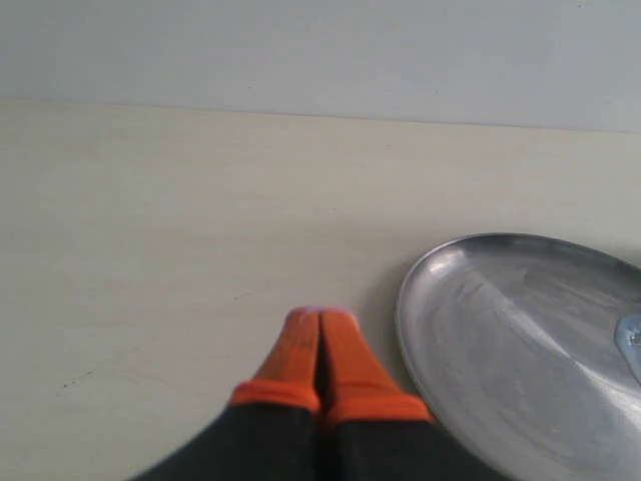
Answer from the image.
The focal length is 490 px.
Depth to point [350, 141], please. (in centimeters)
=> 61.0 centimetres
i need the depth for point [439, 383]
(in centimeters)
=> 31.4 centimetres
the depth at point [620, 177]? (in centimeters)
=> 58.9 centimetres
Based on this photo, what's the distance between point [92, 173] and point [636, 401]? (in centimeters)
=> 49.5 centimetres
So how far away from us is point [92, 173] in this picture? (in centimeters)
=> 49.8 centimetres
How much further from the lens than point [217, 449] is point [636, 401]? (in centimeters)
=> 25.9 centimetres
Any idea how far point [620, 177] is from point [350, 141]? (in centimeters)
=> 32.2 centimetres
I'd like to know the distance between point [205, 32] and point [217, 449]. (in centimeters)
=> 60.2 centimetres
